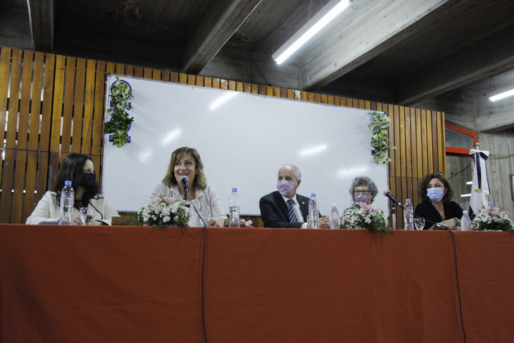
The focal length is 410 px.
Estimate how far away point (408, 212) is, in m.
3.33
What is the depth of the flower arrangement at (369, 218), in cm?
240.2
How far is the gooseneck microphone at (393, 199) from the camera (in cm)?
284.2
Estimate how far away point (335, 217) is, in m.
2.71
